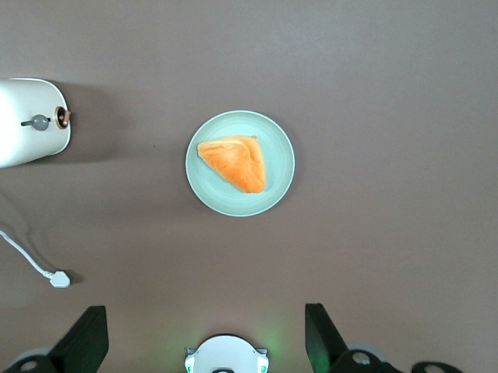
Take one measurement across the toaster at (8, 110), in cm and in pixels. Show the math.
Real size: about 12.9 cm
Opposite edges: (7, 79), (10, 166)
Size in the image = sqrt((10 - 7)^2 + (166 - 79)^2) = 87 px
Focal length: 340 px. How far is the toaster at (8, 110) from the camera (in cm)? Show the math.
Depth = focal length * real size / size in the image = 340 * 12.9 / 87 = 50.4 cm
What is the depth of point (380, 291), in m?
0.704
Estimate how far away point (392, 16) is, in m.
0.559
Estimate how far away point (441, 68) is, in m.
0.579
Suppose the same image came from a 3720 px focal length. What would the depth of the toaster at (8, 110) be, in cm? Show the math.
Depth = focal length * real size / size in the image = 3720 * 12.9 / 87 = 551.6 cm
